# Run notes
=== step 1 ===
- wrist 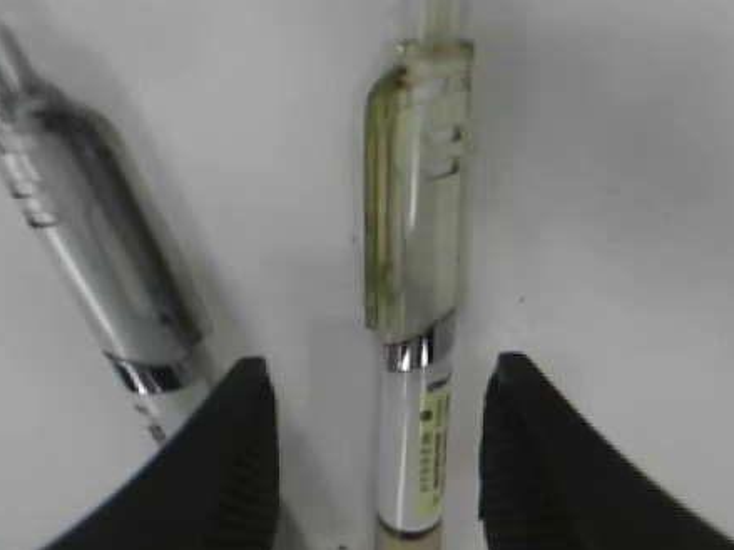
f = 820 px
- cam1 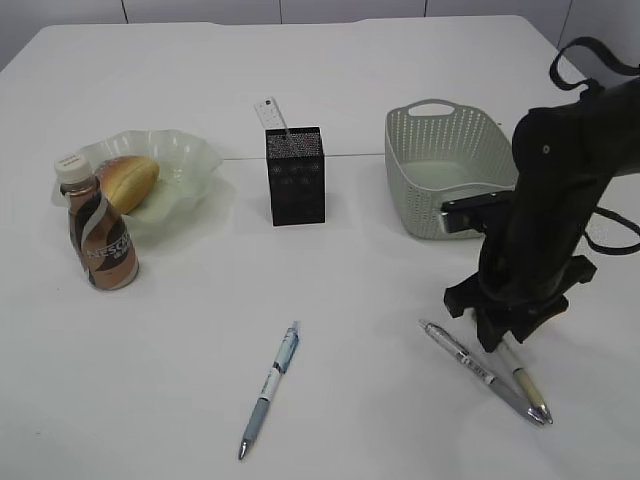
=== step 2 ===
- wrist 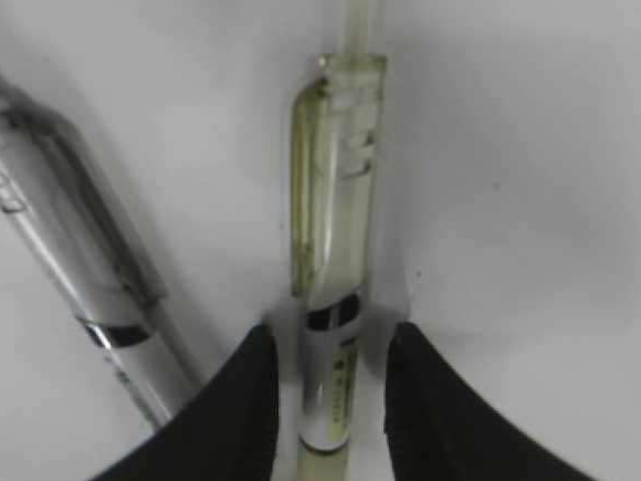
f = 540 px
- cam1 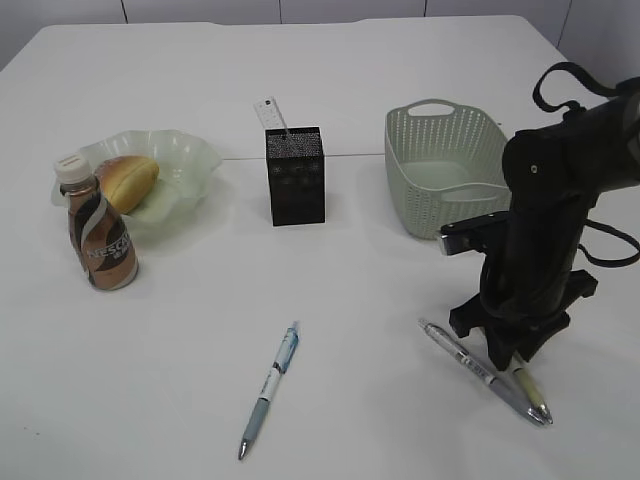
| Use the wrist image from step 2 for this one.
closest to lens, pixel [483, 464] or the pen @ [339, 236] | pixel [483, 464] |
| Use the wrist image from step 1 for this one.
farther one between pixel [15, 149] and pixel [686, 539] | pixel [15, 149] |
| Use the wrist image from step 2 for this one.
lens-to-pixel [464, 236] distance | 10.9 centimetres |
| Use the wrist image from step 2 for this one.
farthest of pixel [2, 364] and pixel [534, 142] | pixel [2, 364] |
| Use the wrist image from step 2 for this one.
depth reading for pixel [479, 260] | 11.2 centimetres |
